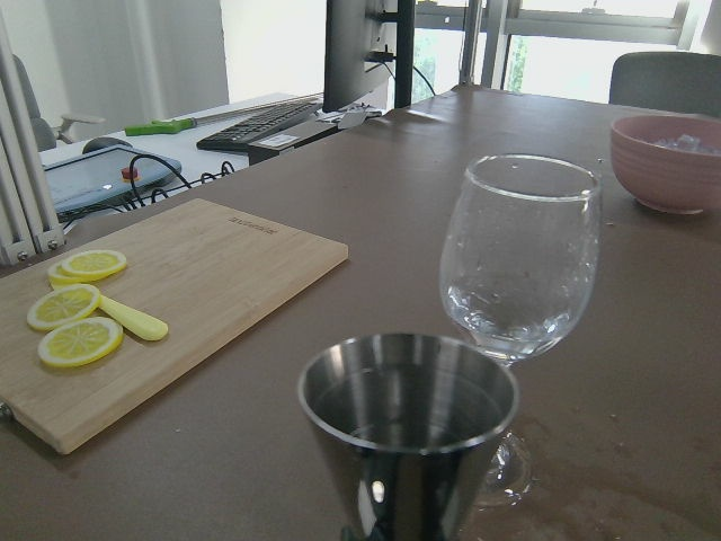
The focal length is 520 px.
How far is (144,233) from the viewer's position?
589 millimetres

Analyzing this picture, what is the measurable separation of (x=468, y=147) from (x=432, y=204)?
0.28 m

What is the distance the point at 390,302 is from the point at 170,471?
24.7cm

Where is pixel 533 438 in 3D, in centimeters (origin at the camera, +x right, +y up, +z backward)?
(11.8, -11.3, -35.9)

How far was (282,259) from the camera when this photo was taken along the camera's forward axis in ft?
1.78

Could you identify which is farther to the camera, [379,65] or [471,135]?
[379,65]

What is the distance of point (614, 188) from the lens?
2.528 ft

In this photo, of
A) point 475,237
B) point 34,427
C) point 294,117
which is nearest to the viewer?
point 475,237

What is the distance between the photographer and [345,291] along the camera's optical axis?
521 mm

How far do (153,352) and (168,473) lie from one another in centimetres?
10.9

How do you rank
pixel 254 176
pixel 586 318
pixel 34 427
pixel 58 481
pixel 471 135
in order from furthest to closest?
pixel 471 135
pixel 254 176
pixel 586 318
pixel 34 427
pixel 58 481

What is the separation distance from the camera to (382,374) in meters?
0.20

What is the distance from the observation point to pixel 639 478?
33.2cm

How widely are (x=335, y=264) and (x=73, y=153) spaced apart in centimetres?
90.1

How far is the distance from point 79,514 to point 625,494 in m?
0.33

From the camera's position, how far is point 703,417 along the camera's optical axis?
377 mm

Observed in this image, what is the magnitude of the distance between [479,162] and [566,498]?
21.1 centimetres

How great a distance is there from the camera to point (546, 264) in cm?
23.2

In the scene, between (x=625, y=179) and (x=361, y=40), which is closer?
(x=625, y=179)

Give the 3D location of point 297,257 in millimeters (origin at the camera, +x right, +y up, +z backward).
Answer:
(-66, 17, -548)

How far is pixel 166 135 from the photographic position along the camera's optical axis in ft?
4.42

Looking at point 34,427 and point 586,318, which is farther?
point 586,318

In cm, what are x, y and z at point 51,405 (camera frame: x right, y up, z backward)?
(-21.2, -9.0, -35.8)
